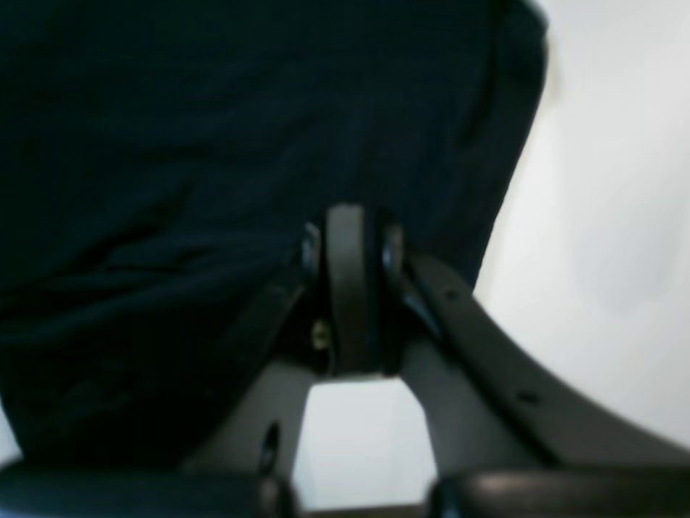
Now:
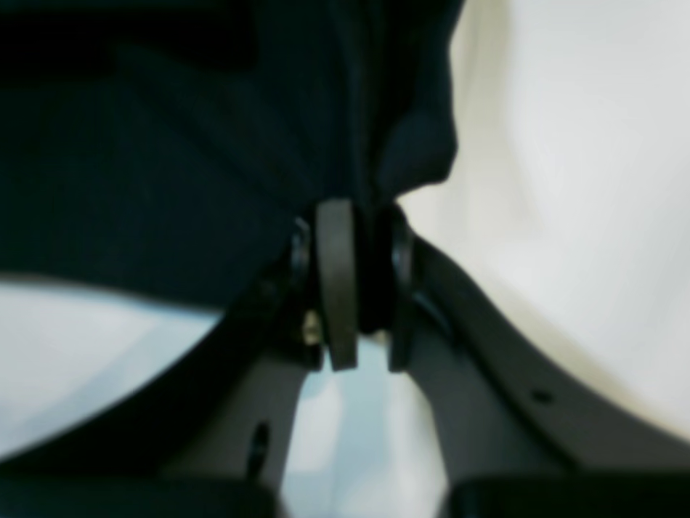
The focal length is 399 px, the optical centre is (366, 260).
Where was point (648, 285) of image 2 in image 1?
[667, 131]
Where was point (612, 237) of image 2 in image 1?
[641, 106]
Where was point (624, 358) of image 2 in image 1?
[663, 175]
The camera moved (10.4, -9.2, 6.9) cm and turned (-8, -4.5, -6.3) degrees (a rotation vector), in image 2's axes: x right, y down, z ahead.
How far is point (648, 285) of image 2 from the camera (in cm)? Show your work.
Same point in image 1: (667, 131)
Lens distortion: small
Corrected for the turn = (667, 131) rotated by (8, 4.5, 6.3) degrees = (756, 95)
Shift in y = 95 − 285 = -190 px
Pixels from centre = 95 − 260 = -165 px
Depth = (focal length × move down − pixels from centre × move ahead) / shift = (399 × (-9.2) − (-165) × 6.9) / (-190) = (-3670.8 − (-1138.5)) / (-190) = -2532.3 / (-190) = 13.3 cm
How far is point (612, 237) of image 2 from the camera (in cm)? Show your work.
Same point in image 1: (641, 106)
Lens distortion: small
Corrected for the turn = (641, 106) rotated by (8, 4.5, 6.3) degrees = (731, 63)
Shift in y = 63 − 237 = -174 px
Pixels from centre = 63 − 260 = -197 px
Depth = (focal length × move down − pixels from centre × move ahead) / shift = (399 × (-9.2) − (-197) × 6.9) / (-174) = (-3670.8 − (-1359.3)) / (-174) = -2311.5 / (-174) = 13.3 cm
